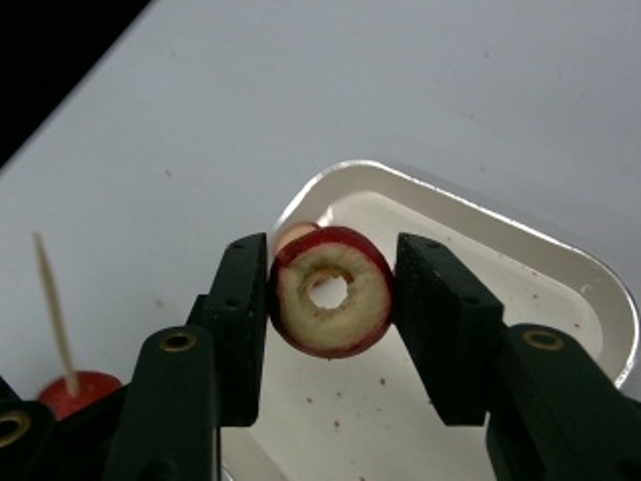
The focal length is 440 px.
Input: In this picture, how far from the camera is the tray at pixel (605, 295)?
(a) 3.4 inches
(b) 6.2 inches
(c) 1.8 inches
Output: (b)
Input: Which is nearest the camera out of the spot at (481, 317) and the spot at (435, 227)?
(a) the spot at (481, 317)
(b) the spot at (435, 227)
Output: (a)
Input: What is the distance between the camera and the spot at (443, 317)?
(a) 2.0 inches
(b) 3.0 inches
Output: (b)
Input: Is the spot at (181, 71) out past 6 inches from the camera?
(a) No
(b) Yes
Output: (b)
Input: The spot at (289, 295) — depth?
(a) 3.3 inches
(b) 5.0 inches
Output: (a)
Input: Can you tell if the spot at (567, 235) is more than 5 inches away from the camera?
(a) Yes
(b) No
Output: (a)
